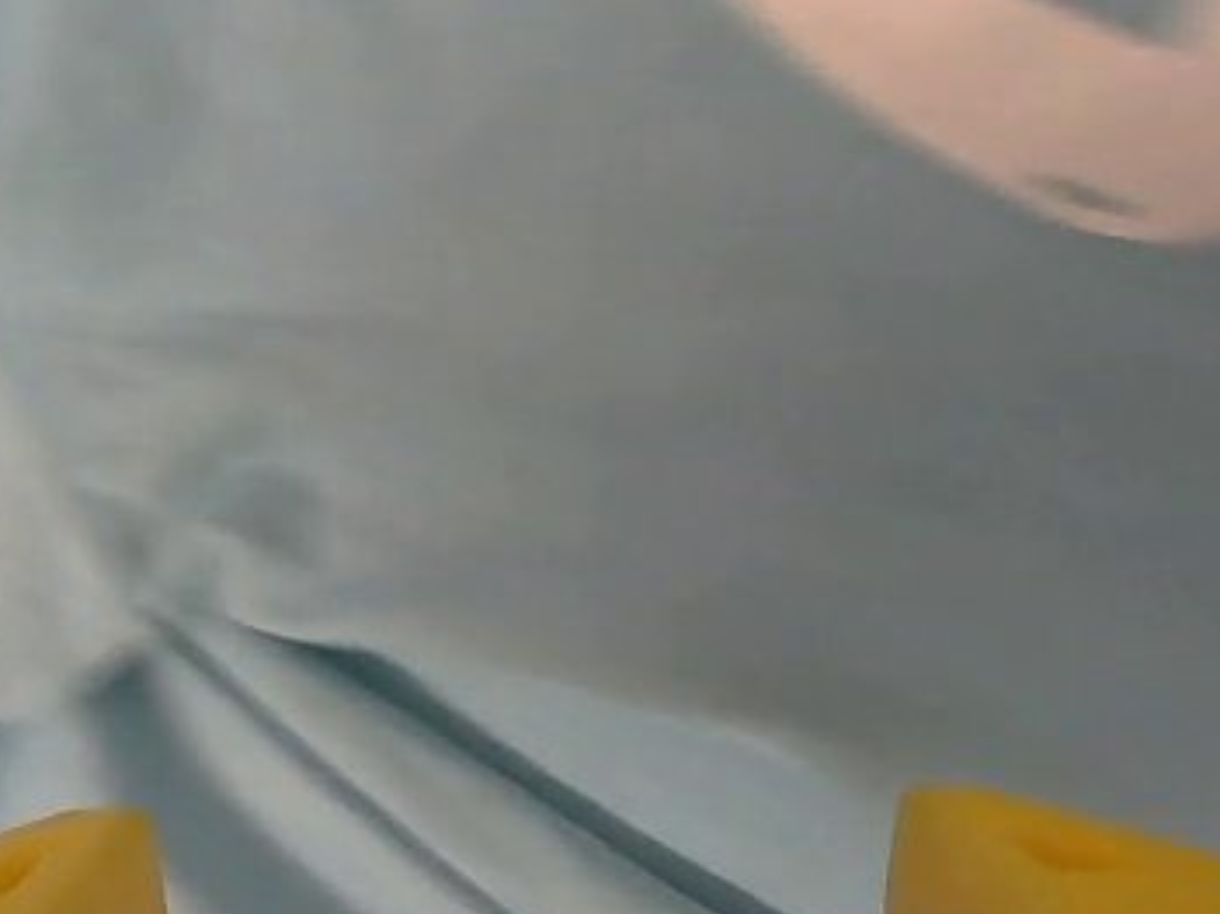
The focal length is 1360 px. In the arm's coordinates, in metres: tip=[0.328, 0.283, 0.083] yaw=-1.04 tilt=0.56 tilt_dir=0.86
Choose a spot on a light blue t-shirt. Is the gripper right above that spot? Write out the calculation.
Light blue t-shirt: at (436, 384)
Spot straight below the gripper: (629, 705)
Error right in the picture ≈ -0.021 m
Error up in the picture ≈ 0.037 m
Picture right, in the arm's axes = (cos(yaw), sin(yaw)) = (cos(-1.04), sin(-1.04)) = (0.506, -0.862)
Picture up, in the arm's axes = (-sin(yaw), cos(yaw)) = (0.862, 0.506)
Move = error right × picture right + error up × picture up = -0.021 × (0.506, -0.862) + 0.037 × (0.862, 0.506) = (0.021, 0.037) m
Goal = tip + move = (0.328, 0.283) + (0.021, 0.037) = (0.349, 0.320) m
Distance to move = √(0.021² + 0.037²) = 0.043 m
Lined up (within 0.02 m)? 0.043 ≥ 0.02, so no
